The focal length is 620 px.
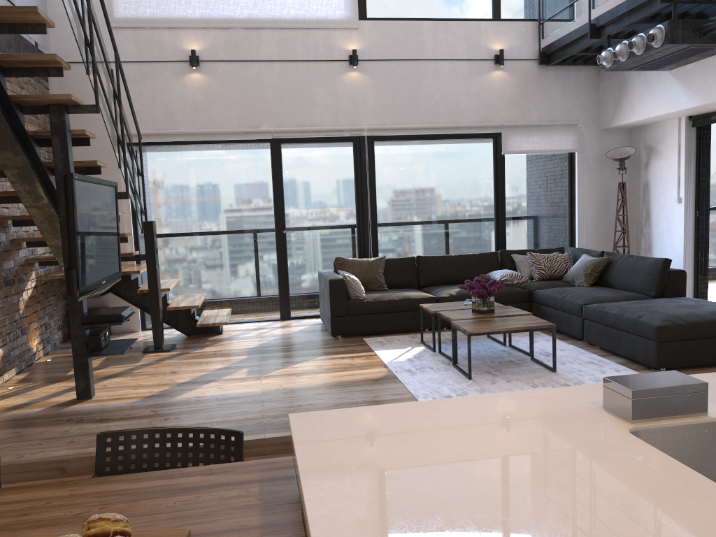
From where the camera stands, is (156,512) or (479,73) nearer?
(156,512)

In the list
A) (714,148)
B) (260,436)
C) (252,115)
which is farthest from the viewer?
(714,148)

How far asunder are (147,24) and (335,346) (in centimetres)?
394

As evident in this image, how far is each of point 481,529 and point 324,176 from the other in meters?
6.27

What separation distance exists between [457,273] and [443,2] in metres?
3.11

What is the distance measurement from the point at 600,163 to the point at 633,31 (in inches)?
68.9

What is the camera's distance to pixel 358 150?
7.06 meters

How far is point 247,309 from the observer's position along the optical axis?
704 centimetres

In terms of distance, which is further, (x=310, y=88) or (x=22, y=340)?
(x=310, y=88)

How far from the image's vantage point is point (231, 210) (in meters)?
6.90

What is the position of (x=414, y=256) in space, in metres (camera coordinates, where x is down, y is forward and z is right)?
(-0.26, 7.33, 0.67)

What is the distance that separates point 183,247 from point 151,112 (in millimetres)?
1463

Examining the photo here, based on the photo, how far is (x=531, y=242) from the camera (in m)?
7.56

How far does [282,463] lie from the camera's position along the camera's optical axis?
1.70m

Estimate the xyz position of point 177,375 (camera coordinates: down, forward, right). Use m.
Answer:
(0.76, 4.86, -1.41)

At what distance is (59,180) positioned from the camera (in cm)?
413

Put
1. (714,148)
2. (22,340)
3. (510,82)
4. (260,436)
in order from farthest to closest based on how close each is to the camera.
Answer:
(714,148) > (510,82) > (22,340) > (260,436)

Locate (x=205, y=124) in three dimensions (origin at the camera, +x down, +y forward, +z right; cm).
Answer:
(-166, 670, -165)

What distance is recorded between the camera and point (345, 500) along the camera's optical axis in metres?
1.13

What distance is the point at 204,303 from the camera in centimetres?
696

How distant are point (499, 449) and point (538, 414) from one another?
25 cm

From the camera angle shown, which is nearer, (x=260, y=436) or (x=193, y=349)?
(x=260, y=436)

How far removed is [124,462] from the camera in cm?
195
